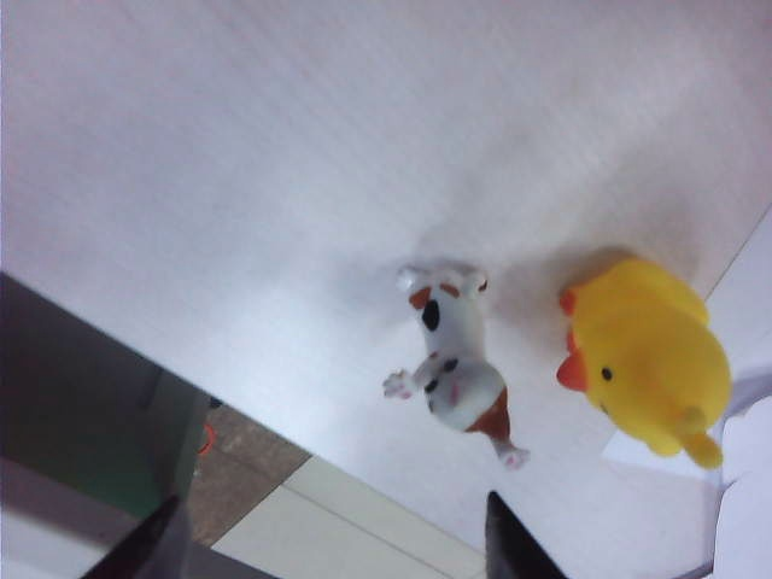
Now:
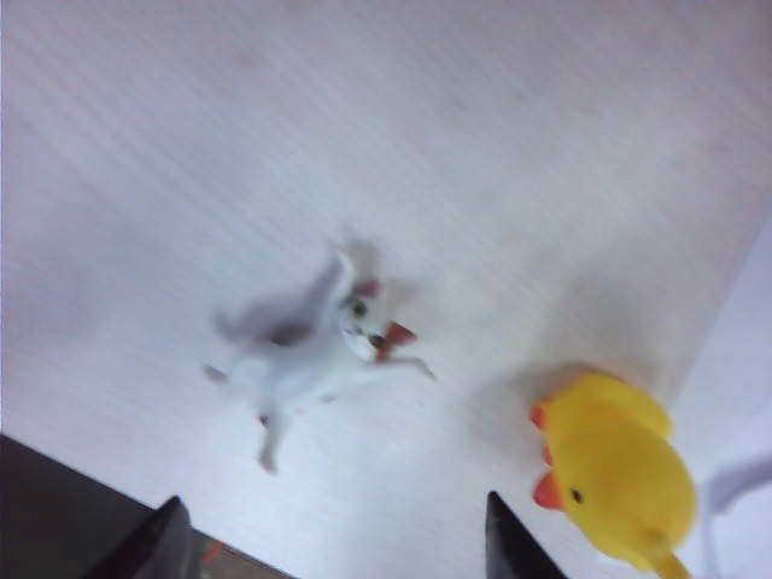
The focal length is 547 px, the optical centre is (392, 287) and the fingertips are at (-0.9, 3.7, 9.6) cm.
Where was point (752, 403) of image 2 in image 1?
out of view
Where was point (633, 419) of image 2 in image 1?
[670, 304]
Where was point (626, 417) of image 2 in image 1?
[662, 303]
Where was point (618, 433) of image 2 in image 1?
[655, 315]
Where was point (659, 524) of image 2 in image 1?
[690, 403]
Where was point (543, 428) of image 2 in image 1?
[571, 313]
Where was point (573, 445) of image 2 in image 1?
[604, 328]
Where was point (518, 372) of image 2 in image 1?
[553, 252]
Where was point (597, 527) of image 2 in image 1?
[625, 403]
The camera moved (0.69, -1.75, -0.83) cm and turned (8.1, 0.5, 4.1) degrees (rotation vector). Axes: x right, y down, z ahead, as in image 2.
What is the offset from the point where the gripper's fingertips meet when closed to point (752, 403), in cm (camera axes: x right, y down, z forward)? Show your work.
In image 1: out of view, so can't triangulate
Depth ~ 19.0 cm
Right of the camera = (x - centre x) * depth / focal length = (752 - 392) * 19.0 / 547 = 12.5 cm
Down from the camera = (y - centre y) * depth / focal length = (403 - 287) * 19.0 / 547 = 4.0 cm
From the fingertips = (right, down, depth) - fingertips = (12.5, 4.0, 19.0) - (-0.9, 3.7, 9.6) = (13.4, 0.3, 9.4) cm
Between the fingers? no
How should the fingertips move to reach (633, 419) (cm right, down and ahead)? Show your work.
In image 1: (670, 304)
Lens distortion: small
Corrected for the turn = (670, 304) rotated by (-8.1, -0.5, -4.1) degrees = (671, 362)
Parallax in y = 362 - 419 = -57 px
Pixels from centre = 362 - 287 = 75 px
Depth = (focal length * move down - pixels from centre * move ahead) / parallax = (547 * (-1.75) - 75 * (-0.83)) / (-57) = (-957.25 - (-62.25)) / (-57) = -895 / (-57) = 15.7 cm
Right of the camera = (x - centre x) * depth / focal length = (633 - 392) * 15.7 / 547 = 6.9 cm
Down from the camera = (y - centre y) * depth / focal length = (419 - 287) * 15.7 / 547 = 3.8 cm
From the fingertips = (right, down, depth) - fingertips = (6.9, 3.8, 15.7) - (-0.9, 3.7, 9.6) = (7.8, 0.1, 6.1) cm
Between the fingers? no
